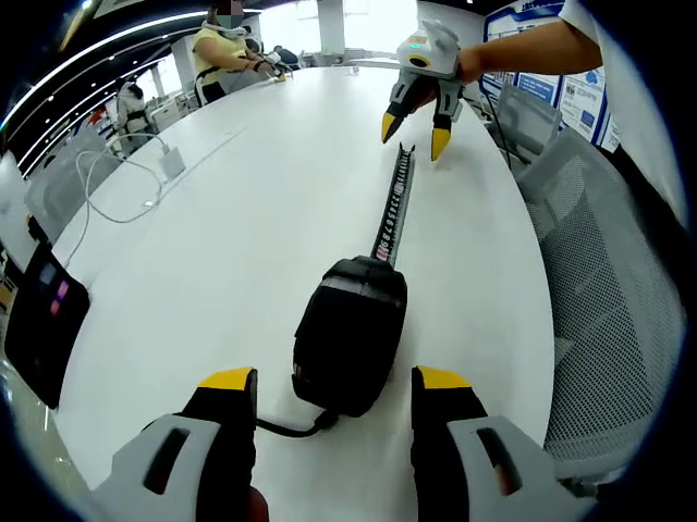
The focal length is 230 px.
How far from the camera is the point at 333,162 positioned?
324mm

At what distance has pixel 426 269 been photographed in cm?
20.9

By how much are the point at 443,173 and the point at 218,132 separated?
0.568 m

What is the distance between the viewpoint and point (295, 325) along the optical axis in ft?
0.596

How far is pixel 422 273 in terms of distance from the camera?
0.207 m

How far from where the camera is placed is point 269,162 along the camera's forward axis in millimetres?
337

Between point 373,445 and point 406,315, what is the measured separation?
0.355ft

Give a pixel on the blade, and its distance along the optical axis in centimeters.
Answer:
(394,200), 25.0 centimeters

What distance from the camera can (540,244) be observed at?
24.0 cm

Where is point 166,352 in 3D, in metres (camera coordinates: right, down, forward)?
(-0.171, 0.086, 0.161)

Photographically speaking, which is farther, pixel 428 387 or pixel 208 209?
pixel 208 209

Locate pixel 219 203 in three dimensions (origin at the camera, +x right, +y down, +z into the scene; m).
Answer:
(-0.173, -0.084, 0.281)

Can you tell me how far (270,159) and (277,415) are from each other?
361mm

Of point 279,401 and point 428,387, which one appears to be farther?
point 279,401

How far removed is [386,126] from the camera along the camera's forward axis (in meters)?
0.279

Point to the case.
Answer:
(351, 332)

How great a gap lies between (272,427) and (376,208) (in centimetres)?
23.9

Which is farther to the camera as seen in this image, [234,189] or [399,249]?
[234,189]

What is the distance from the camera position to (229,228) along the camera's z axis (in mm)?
249

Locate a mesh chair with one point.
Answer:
(610, 273)
